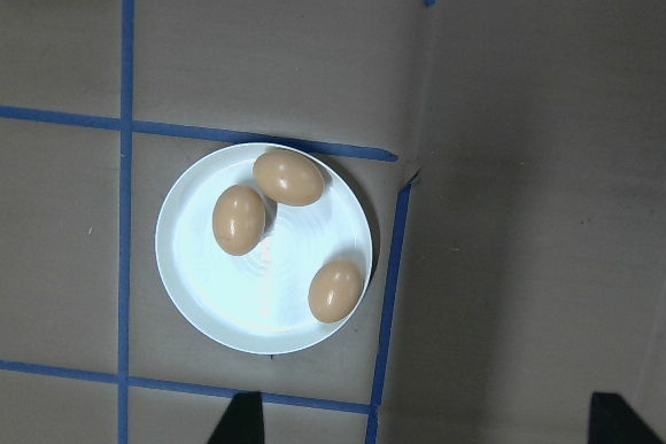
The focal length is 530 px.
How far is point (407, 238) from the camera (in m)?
0.458
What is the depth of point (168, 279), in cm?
46.0
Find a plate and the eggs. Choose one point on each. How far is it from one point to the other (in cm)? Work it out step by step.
Plate: pixel (258, 291), depth ≈ 47.1 cm
Eggs: pixel (287, 176), depth ≈ 41.2 cm
Difference in the image plane ≈ 10.3 cm
Depth difference = 47.1 - 41.2 = 5.9 cm
Straight-line distance = sqrt(difference in the image plane^2 + depth difference^2) = sqrt(10.3^2 + 5.9^2) = 11.9 cm
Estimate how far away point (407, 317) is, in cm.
47.4
